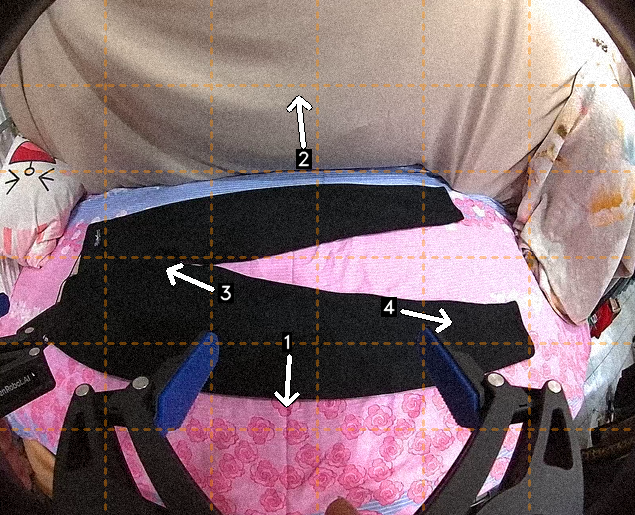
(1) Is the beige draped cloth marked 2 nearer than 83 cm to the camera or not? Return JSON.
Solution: {"value": true}
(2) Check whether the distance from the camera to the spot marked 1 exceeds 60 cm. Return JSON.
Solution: {"value": false}
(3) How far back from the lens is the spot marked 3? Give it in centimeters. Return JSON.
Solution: {"value_cm": 36.0}
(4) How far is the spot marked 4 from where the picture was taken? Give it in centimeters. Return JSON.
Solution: {"value_cm": 33.0}
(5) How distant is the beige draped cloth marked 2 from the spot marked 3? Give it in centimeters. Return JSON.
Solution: {"value_cm": 36.1}
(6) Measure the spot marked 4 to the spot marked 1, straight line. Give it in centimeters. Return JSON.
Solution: {"value_cm": 26.7}
